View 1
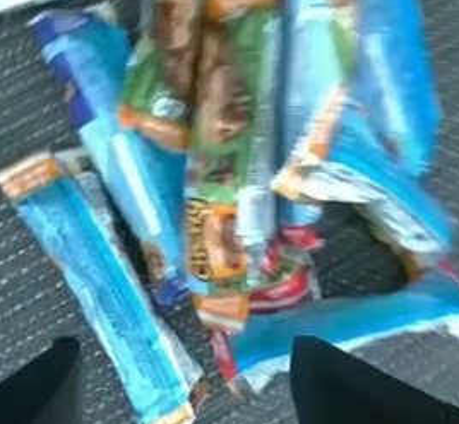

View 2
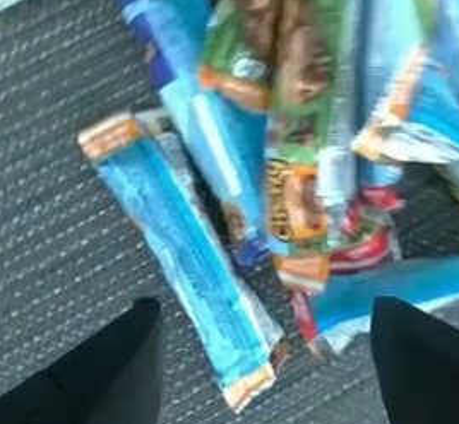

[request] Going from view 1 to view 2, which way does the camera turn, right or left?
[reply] left
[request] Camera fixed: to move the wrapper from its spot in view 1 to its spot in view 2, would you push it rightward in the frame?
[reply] yes
